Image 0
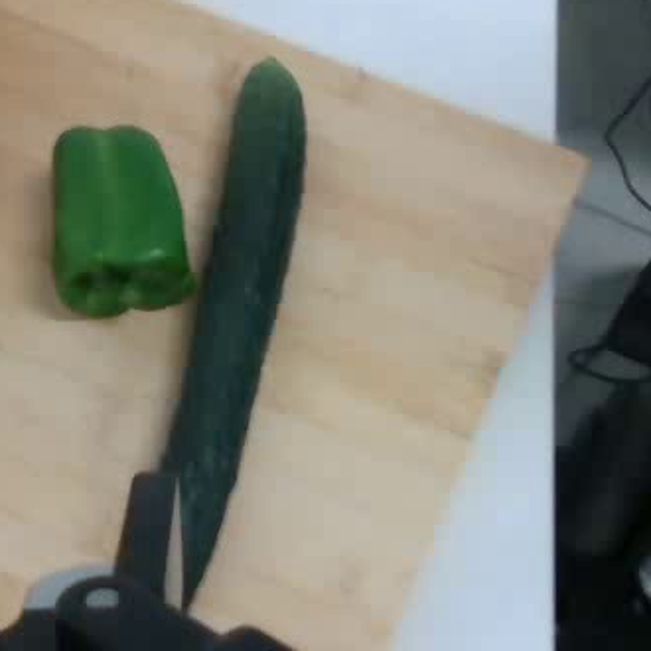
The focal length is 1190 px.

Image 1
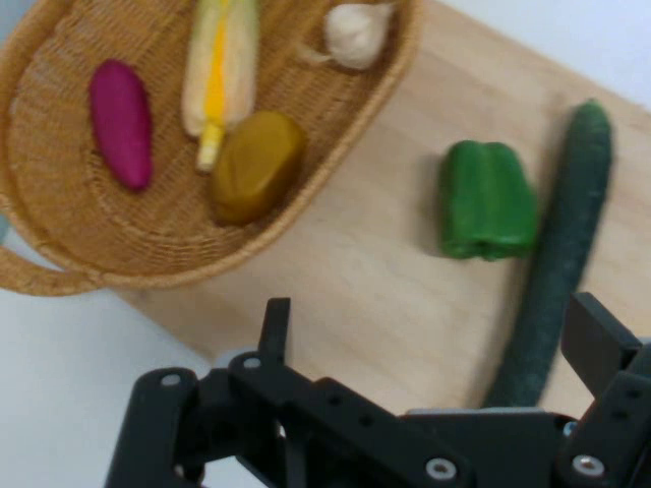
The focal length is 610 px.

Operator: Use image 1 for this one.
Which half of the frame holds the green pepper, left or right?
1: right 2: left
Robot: 1
